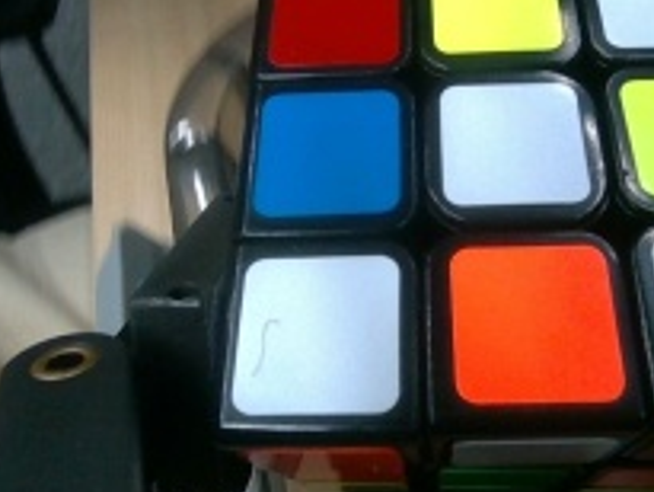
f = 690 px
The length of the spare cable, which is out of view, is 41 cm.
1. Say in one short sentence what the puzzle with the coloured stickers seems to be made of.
It seems to be made of plastic.
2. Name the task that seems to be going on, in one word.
Grasping
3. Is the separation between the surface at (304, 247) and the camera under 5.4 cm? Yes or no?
no
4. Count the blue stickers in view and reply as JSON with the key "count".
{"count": 1}
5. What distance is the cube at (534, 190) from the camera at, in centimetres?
7.3
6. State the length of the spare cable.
41 cm
